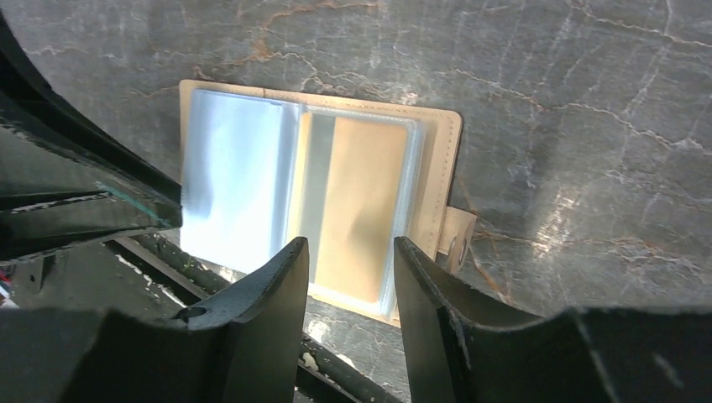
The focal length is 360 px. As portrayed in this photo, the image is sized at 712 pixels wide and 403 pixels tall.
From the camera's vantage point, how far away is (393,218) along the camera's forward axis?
6.73 inches

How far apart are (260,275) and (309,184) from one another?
3.54 inches

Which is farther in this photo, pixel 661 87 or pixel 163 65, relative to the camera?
pixel 163 65

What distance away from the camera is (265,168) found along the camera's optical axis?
0.189 metres

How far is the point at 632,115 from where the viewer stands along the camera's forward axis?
131mm

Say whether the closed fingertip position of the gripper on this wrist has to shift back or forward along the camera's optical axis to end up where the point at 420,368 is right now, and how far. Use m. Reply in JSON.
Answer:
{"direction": "back", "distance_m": 0.058}

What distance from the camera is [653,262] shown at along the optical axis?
135mm

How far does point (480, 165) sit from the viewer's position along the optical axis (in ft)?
0.508

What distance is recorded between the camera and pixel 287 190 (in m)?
0.190

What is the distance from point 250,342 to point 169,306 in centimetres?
21.7

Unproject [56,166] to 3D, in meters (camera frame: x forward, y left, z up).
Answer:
(0.153, 0.127, 0.016)

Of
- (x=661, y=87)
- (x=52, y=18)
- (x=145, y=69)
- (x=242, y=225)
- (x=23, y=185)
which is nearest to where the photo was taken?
(x=661, y=87)

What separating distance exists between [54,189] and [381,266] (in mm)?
150

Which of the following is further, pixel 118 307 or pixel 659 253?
pixel 118 307

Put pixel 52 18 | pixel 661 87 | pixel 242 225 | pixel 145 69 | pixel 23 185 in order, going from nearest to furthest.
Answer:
pixel 661 87 → pixel 23 185 → pixel 242 225 → pixel 145 69 → pixel 52 18

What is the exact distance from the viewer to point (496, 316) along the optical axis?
0.226 feet

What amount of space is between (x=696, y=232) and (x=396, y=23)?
0.461ft

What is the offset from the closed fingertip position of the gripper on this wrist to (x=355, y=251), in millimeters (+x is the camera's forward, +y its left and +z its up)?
(31, -2, -7)

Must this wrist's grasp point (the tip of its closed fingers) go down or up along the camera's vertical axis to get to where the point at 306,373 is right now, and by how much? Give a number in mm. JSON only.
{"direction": "down", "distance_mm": 89}

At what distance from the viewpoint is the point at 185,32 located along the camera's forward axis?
20.8 cm

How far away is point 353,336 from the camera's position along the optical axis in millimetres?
193

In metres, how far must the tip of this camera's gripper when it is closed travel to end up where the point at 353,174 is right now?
0.041

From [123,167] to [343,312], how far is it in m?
0.138

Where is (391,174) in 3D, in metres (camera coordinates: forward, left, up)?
(0.169, -0.017, 0.013)

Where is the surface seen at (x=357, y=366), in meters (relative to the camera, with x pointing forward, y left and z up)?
(0.194, -0.002, -0.088)

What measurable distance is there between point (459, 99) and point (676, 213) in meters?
0.090

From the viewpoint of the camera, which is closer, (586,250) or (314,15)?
(586,250)
